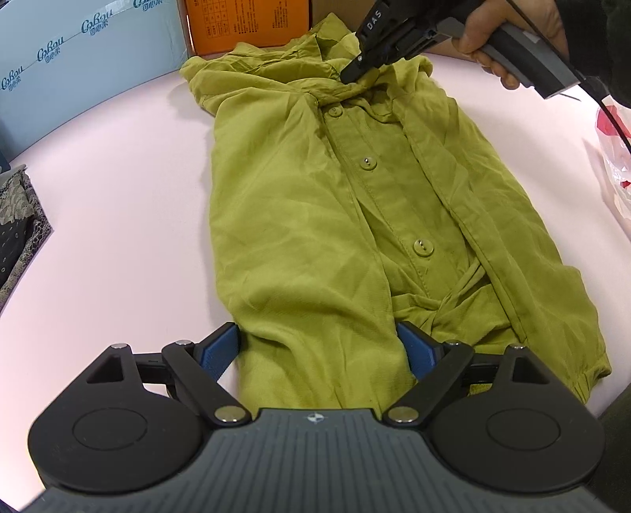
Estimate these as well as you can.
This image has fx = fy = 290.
In this image, the depth of the spot at (103, 117) is roughly 31.1 cm.
A straight line from the spot at (103, 117) to the spot at (215, 304) would be 37.5 cm long.
Out of the spot at (215, 304) and the spot at (520, 180), closest to the camera is the spot at (215, 304).
